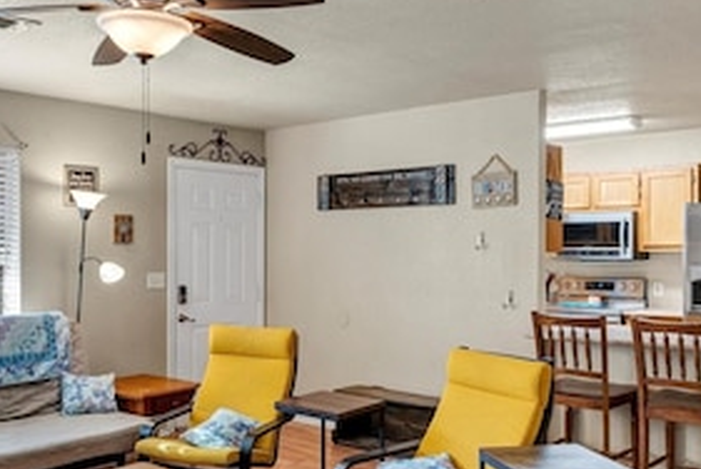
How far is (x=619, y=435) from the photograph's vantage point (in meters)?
5.01

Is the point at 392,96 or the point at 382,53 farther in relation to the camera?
the point at 392,96

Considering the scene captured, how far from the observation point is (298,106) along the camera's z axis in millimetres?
5745

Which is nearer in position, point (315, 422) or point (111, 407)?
point (111, 407)

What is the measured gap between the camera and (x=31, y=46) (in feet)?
12.8

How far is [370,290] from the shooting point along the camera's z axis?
20.5ft

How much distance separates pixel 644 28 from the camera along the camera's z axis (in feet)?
13.1

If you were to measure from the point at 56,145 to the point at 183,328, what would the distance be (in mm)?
1699

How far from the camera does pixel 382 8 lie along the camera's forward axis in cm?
357

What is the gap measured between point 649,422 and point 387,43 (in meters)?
2.67

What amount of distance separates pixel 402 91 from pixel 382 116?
2.65ft

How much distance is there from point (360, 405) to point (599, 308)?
12.9 feet

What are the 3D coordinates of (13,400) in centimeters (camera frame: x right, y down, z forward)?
(-198, 97, 442)

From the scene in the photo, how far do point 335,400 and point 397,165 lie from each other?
7.25 ft

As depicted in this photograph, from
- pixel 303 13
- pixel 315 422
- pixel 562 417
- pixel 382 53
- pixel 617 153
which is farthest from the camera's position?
pixel 617 153

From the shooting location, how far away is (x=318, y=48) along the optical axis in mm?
4195

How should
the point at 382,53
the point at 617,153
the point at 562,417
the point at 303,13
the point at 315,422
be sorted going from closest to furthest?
the point at 303,13
the point at 382,53
the point at 562,417
the point at 315,422
the point at 617,153

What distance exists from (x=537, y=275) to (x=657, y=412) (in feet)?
4.26

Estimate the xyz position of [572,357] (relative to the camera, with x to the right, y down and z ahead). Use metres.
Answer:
(1.32, 0.76, 4.98)

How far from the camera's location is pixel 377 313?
6.20m

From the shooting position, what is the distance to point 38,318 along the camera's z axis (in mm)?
4691

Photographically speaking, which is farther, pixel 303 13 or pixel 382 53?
pixel 382 53

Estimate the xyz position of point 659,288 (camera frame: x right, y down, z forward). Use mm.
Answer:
(2710, 504, 7506)
